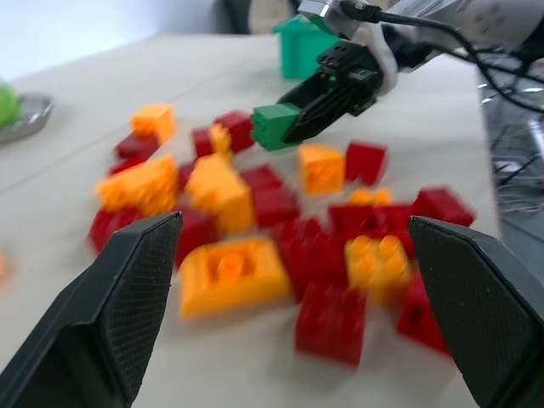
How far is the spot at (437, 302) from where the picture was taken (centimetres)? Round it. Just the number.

9

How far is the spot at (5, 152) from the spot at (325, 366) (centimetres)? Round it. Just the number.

41

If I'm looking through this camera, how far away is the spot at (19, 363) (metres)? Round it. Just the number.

0.05

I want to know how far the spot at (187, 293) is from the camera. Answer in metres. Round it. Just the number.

0.18

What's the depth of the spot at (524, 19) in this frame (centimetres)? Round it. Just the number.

27

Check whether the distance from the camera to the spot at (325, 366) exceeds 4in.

yes

